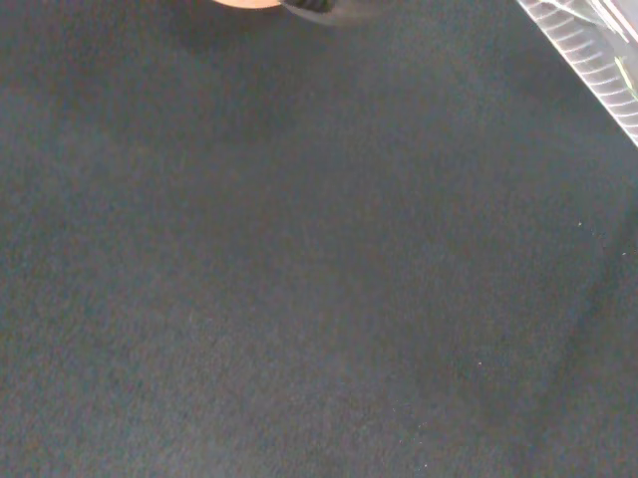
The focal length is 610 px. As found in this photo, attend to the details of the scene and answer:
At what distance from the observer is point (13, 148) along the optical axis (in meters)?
0.252

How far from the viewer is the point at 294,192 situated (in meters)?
0.246

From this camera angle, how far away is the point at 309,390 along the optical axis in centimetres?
23.6

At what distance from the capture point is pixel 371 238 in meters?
0.243

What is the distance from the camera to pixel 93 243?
0.807 feet

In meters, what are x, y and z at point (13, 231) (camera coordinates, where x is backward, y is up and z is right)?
(-0.248, 0.003, -0.124)

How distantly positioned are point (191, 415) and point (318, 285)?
70 mm

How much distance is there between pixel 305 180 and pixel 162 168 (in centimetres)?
5.8

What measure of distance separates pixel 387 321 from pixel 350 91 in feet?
0.312

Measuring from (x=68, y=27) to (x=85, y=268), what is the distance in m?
0.102

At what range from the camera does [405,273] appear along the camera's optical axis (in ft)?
0.789

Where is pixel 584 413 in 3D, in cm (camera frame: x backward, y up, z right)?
(-23.2, -6.6, 9.9)

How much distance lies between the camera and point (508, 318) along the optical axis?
23.7 cm

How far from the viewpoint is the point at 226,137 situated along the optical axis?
25.0 cm

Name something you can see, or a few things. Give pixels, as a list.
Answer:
- cork ring (249, 3)
- cylinder (596, 61)
